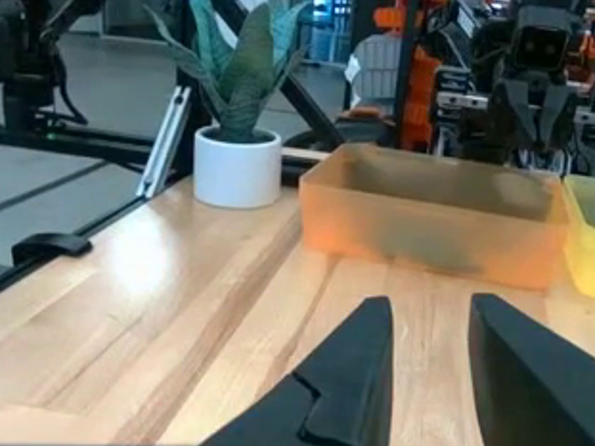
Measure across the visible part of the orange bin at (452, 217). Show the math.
Real size ≈ 24.3 cm
Edge pixels: (299, 188), (564, 237)
Size in pixels = sqrt((564 - 299)^2 + (237 - 188)^2) = 269 px
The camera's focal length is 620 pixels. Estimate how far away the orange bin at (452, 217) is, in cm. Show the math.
Distance = focal length * real size / size in pixels = 620 * 24.3 / 269 = 56.0 cm
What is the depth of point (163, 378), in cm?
38.6
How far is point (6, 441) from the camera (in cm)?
32.0
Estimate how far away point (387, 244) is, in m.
0.580
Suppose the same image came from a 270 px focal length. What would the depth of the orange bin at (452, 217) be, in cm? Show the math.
Distance = focal length * real size / size in pixels = 270 * 24.3 / 269 = 24.4 cm
